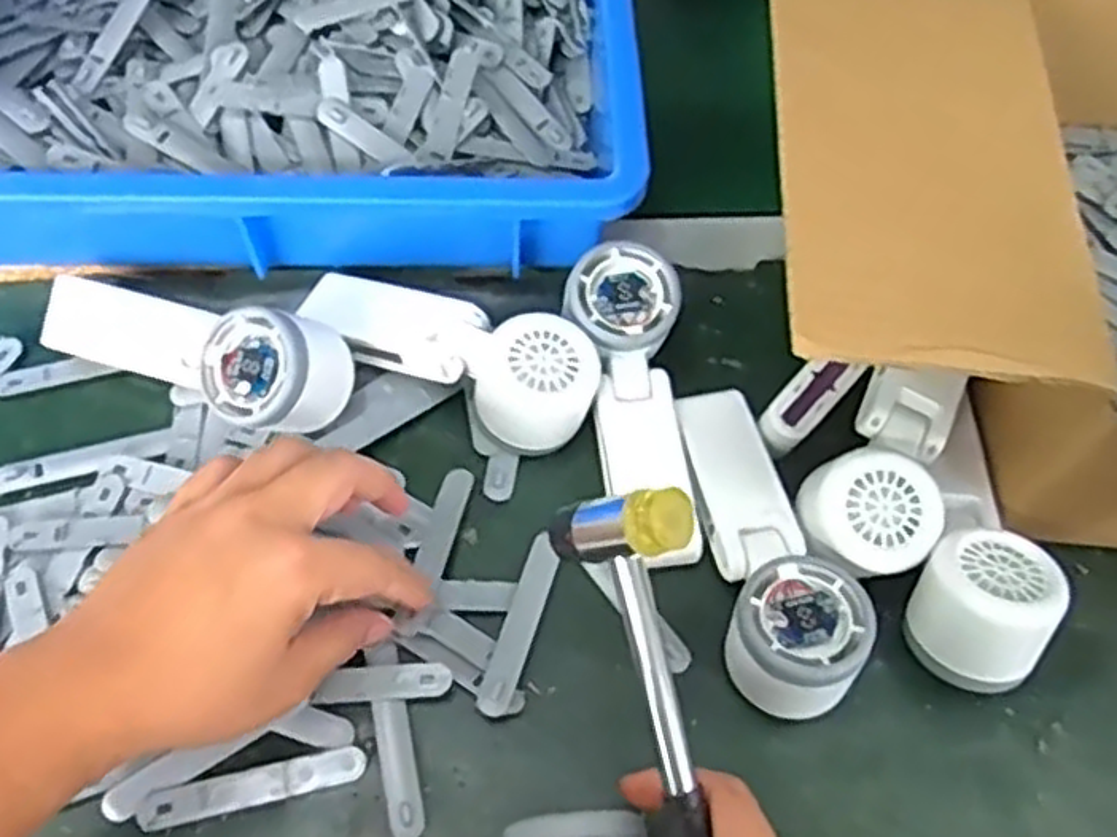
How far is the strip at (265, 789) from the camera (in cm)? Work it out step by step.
Edges: (135, 817), (367, 760)
True size ≈ 10.5 cm
Apparent size = √((367 - 135)² + (817 - 760)²) = 239 px
Focal length ≈ 970 px
Depth = focal length · true size / apparent size = 970 · 10.5 / 239 = 42.6 cm
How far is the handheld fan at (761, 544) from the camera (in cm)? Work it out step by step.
Edges: (736, 389), (801, 721)
True size ≈ 16.2 cm
Apparent size = √((801 - 736)² + (721 - 389)²) = 338 px
Depth = focal length · true size / apparent size = 970 · 16.2 / 338 = 46.5 cm
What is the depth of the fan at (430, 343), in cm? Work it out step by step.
Edges: (326, 273), (583, 420)
True size ≈ 15.6 cm
Apparent size = √((583 - 326)² + (420 - 273)²) = 296 px
Depth = focal length · true size / apparent size = 970 · 15.6 / 296 = 51.1 cm
